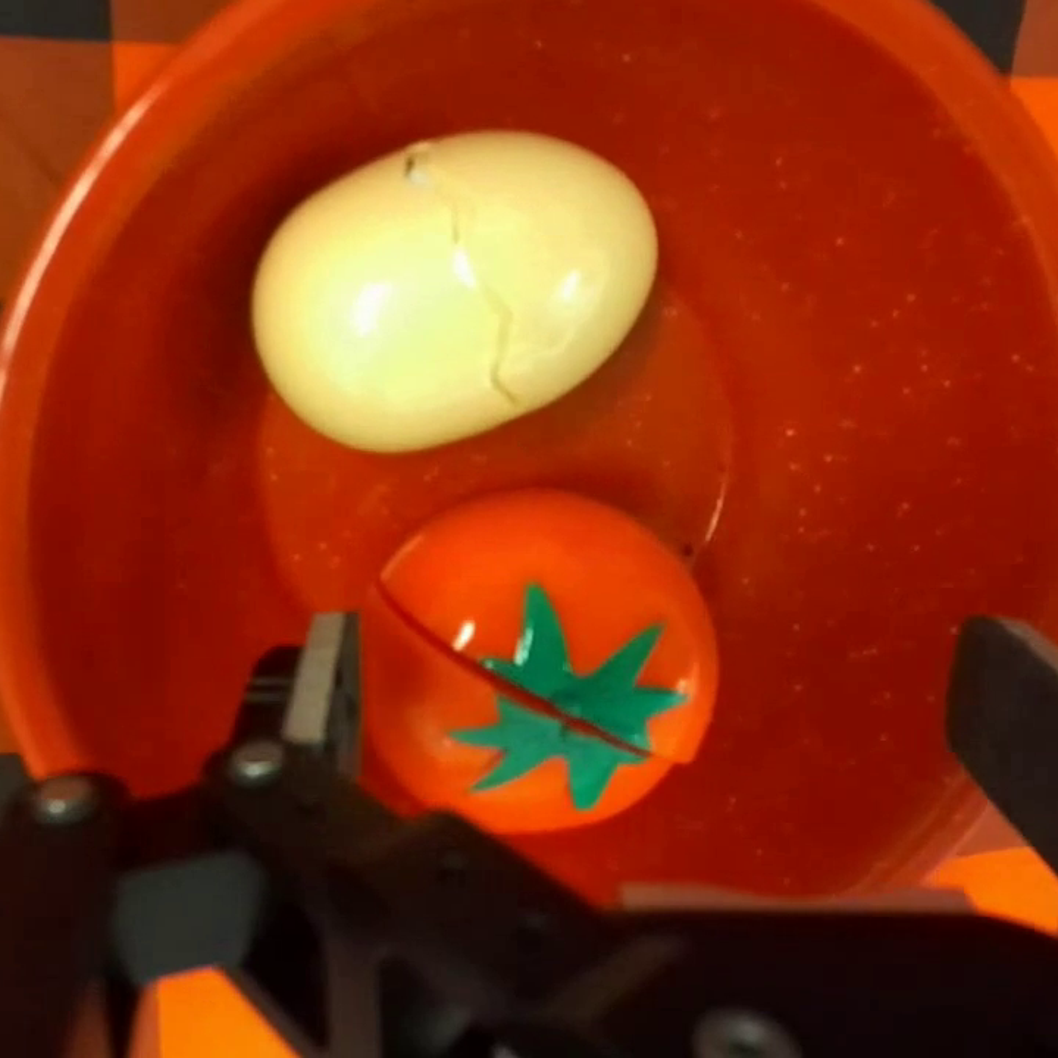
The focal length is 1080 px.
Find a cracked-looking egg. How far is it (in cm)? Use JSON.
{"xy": [454, 293], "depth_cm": 15.5}
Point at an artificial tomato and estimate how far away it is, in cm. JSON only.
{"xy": [565, 678], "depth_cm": 16.8}
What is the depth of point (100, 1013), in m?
0.085
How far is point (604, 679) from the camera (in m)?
0.169
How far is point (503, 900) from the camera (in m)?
0.089
